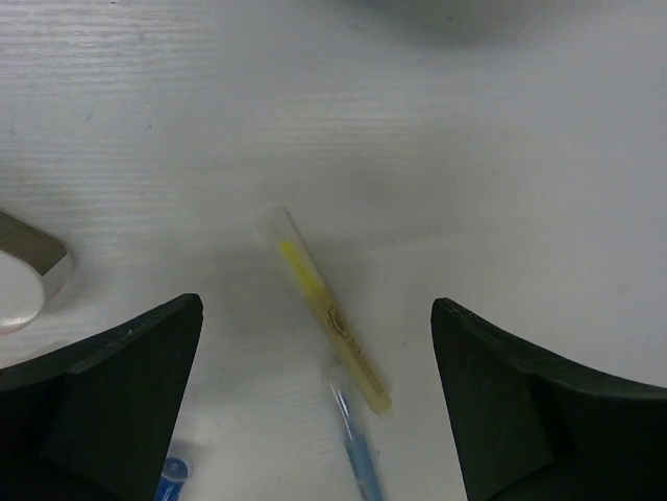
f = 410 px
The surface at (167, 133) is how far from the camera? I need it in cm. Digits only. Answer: 14.3
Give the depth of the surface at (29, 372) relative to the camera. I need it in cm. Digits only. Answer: 7.7
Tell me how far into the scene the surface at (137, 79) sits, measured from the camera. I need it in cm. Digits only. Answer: 13.5
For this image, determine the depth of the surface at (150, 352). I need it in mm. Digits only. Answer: 108
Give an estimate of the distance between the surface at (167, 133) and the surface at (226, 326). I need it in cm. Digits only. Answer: 8.0
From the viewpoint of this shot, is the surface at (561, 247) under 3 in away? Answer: No.
